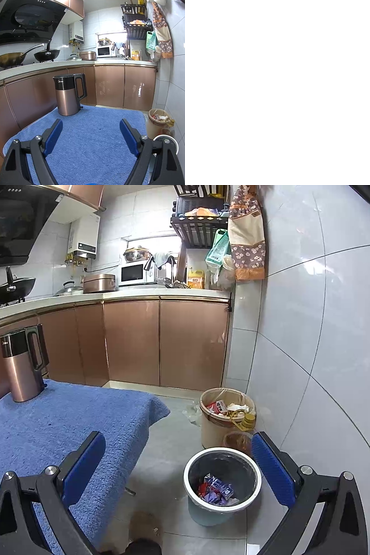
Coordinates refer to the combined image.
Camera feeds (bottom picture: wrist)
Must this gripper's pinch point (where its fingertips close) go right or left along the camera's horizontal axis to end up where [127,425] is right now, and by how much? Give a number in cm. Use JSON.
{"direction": "left", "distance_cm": 12.4}

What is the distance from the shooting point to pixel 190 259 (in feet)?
4.588

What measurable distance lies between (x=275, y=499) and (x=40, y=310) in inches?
47.73

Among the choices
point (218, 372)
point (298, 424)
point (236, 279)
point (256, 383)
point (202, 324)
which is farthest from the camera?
point (218, 372)

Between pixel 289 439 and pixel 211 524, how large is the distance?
0.436m

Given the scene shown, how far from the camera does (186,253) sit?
1379 mm

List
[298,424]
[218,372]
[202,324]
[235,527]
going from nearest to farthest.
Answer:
[298,424]
[235,527]
[202,324]
[218,372]

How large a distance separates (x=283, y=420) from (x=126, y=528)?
67.7 cm

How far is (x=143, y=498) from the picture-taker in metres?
0.570

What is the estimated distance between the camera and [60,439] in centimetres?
29.1

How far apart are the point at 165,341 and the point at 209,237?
0.927 m

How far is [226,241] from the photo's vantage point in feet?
2.365

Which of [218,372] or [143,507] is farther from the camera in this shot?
[218,372]

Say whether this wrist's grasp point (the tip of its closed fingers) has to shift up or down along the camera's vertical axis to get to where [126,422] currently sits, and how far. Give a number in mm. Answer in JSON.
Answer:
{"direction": "down", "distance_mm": 73}

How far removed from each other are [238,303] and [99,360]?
3.353 feet

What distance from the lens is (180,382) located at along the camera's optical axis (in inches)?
50.35

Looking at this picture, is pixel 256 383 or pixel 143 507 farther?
pixel 256 383

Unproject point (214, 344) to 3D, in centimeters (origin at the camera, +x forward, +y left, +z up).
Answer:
(113.5, -19.8, 17.0)

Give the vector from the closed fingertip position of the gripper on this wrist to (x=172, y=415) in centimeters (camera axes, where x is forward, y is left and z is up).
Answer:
(101.1, 8.0, -25.8)

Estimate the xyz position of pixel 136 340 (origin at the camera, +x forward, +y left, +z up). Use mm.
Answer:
(1205, 344, 217)

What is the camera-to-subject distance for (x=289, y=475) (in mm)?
61

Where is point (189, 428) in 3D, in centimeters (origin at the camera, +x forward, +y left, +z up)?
(102.7, -3.0, -35.4)

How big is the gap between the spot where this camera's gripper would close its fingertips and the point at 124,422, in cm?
28.7

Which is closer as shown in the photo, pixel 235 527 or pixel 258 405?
pixel 235 527

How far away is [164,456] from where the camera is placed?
813 mm

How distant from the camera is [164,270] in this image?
1.390 meters

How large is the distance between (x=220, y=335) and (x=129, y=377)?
0.751 meters
